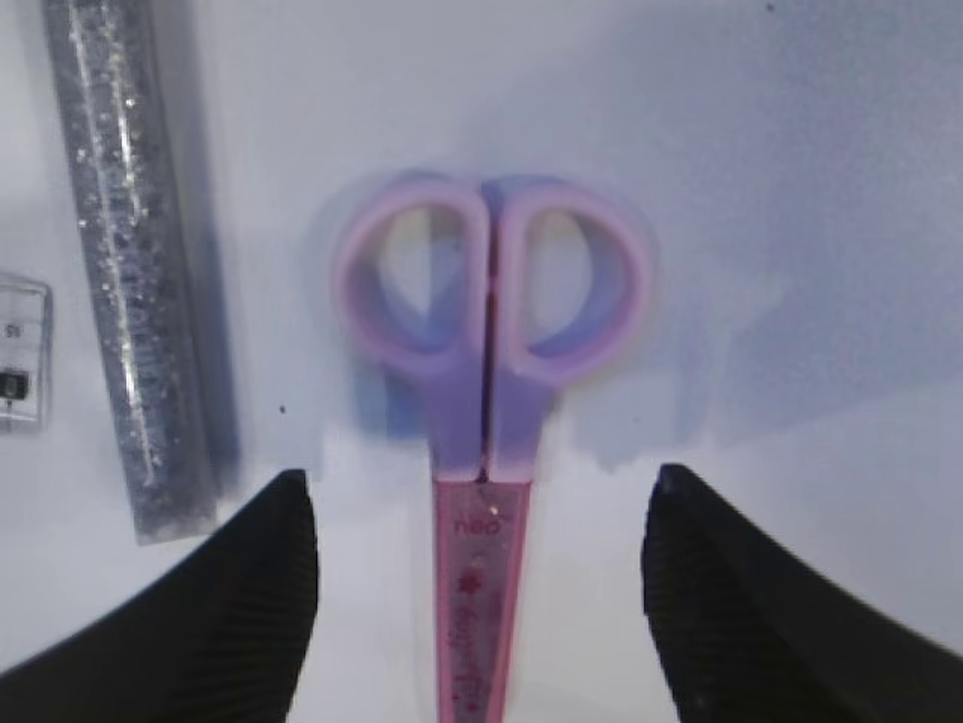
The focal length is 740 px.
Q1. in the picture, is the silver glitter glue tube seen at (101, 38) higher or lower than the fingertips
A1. higher

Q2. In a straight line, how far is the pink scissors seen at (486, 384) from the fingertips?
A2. roughly 2.0 cm

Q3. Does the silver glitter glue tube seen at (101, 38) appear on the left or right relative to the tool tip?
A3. left

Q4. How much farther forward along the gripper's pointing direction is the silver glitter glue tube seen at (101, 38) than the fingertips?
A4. roughly 1.5 cm

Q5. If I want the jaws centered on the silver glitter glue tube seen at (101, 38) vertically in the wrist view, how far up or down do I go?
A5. 6.8 cm up

